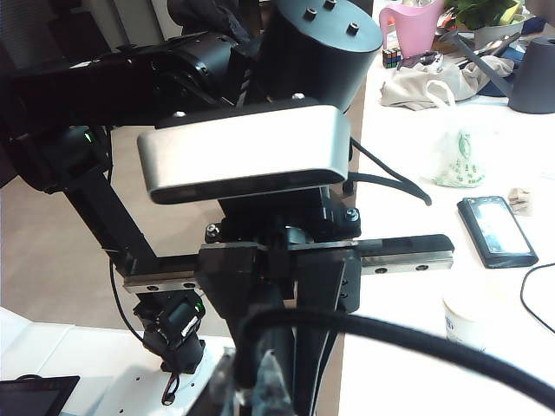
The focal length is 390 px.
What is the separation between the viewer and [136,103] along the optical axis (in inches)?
11.46

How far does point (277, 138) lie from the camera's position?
0.443 feet

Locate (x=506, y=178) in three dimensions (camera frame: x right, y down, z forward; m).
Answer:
(0.482, -0.062, 0.851)

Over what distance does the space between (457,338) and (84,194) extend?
49.8cm

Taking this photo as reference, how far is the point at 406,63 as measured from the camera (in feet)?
4.780

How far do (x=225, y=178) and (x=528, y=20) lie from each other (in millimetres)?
1811

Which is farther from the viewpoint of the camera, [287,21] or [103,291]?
[103,291]

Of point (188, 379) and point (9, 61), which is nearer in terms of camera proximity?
point (188, 379)

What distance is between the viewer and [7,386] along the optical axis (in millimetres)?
600

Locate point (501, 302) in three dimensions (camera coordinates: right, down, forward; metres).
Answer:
(0.335, 0.147, 0.606)

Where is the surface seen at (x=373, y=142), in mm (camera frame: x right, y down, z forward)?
(252, -179, 1097)

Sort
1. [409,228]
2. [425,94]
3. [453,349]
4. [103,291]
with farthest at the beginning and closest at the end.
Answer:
[103,291], [425,94], [409,228], [453,349]

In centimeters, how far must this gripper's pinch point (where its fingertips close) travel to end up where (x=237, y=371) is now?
0.5

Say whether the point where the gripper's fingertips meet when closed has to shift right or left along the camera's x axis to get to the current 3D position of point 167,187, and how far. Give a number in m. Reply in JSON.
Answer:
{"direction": "left", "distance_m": 0.029}

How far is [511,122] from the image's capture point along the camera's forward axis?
3.431ft

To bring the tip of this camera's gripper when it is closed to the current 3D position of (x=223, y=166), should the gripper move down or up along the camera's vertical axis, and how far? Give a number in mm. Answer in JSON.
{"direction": "up", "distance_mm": 51}

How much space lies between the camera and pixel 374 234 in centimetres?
78.7

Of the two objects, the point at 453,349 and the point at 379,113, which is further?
the point at 379,113

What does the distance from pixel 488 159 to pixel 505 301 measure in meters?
0.358

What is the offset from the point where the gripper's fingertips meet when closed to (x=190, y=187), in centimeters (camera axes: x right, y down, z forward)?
(-2.2, -4.4, 3.6)

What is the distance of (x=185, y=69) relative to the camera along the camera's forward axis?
25.1 centimetres

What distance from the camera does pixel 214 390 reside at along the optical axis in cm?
8.0

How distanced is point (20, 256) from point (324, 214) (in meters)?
2.650

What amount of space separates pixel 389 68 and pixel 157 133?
159.3 centimetres

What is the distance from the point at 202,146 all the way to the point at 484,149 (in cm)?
83.7

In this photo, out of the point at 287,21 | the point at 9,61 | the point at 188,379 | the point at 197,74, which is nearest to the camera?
the point at 287,21

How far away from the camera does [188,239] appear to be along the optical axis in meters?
2.162
